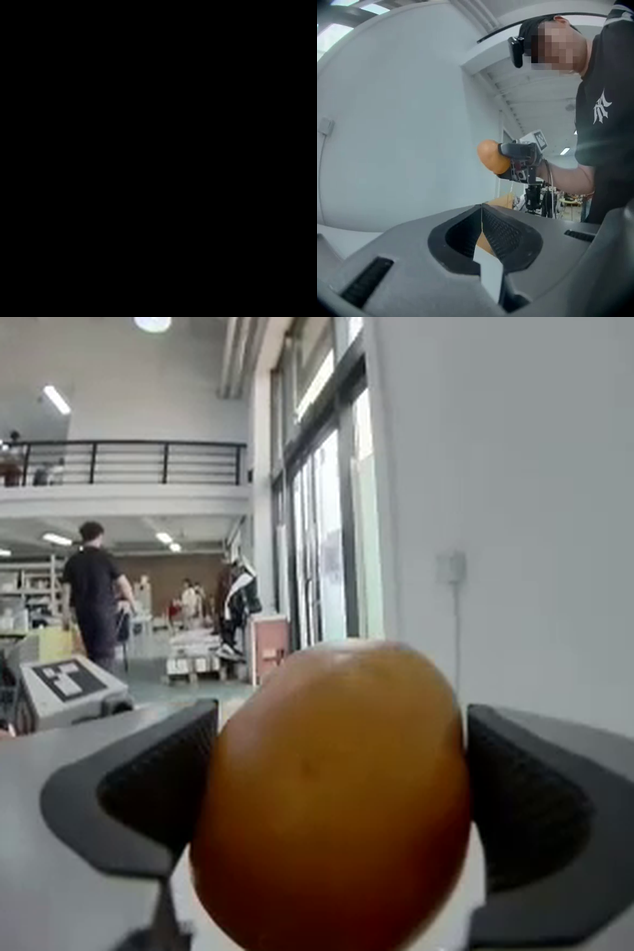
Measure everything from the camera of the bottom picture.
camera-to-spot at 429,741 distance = 9.3 cm
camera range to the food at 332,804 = 9.0 cm
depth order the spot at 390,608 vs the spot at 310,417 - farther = The spot at 310,417
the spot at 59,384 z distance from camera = 418.2 cm
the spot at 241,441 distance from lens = 538.7 cm
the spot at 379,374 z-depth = 104.4 cm
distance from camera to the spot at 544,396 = 49.0 cm
